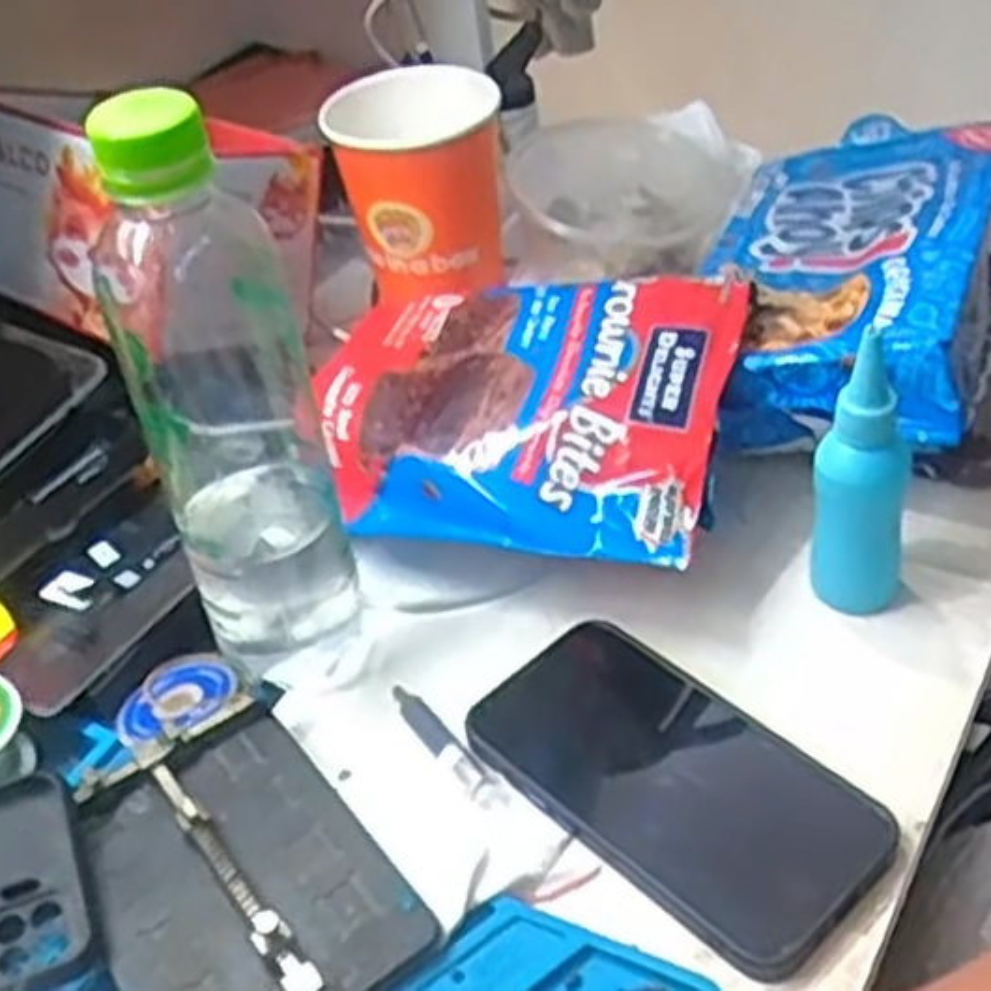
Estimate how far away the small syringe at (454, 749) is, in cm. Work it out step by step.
Edges: (392, 689), (506, 807)
True size parallel to the image plane: about 6.0 cm
Apparent size = sqrt((506 - 392)^2 + (807 - 689)^2) = 164 px
Focal length: about 1290 px
Depth = focal length * true size / apparent size = 1290 * 6.0 / 164 = 47.2 cm
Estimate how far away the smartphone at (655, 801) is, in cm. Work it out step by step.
Edges: (525, 663), (840, 920)
True size parallel to the image plane: about 14.1 cm
Apparent size = sqrt((840 - 525)^2 + (920 - 663)^2) = 407 px
Depth = focal length * true size / apparent size = 1290 * 14.1 / 407 = 44.7 cm
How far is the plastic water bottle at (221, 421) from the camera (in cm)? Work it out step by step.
Edges: (130, 89), (325, 673)
True size parallel to the image plane: about 21.5 cm
Apparent size = sqrt((325 - 130)^2 + (673 - 89)^2) = 616 px
Depth = focal length * true size / apparent size = 1290 * 21.5 / 616 = 45.0 cm
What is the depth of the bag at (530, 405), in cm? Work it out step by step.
Edges: (313, 389), (726, 389)
True size parallel to the image plane: about 17.8 cm
Apparent size = 726 - 313 = 413 px
Depth = focal length * true size / apparent size = 1290 * 17.8 / 413 = 55.6 cm
